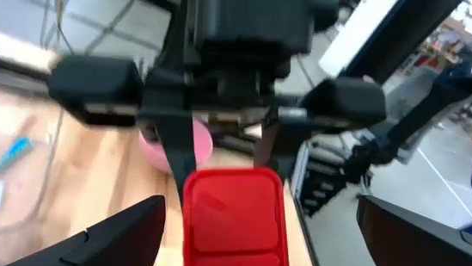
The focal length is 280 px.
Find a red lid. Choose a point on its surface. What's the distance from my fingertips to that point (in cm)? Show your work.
Where the fingertips would meet: at (263, 206), depth ≈ 11.0 cm
Red lid: at (236, 261), depth ≈ 12.1 cm
Forward = object depth − fingertip depth = 12.1 − 11.0 = 1.1 cm
Right of the fingertips ≈ -1.1 cm
Down from the fingertips ≈ 2.6 cm
Straight-line distance = √(forward² + right² + down²) = √(1.1² + (-1.1)² + 2.6²) = 3.0 cm
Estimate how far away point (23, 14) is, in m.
2.092
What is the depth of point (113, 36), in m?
2.475
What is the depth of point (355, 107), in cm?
16.1
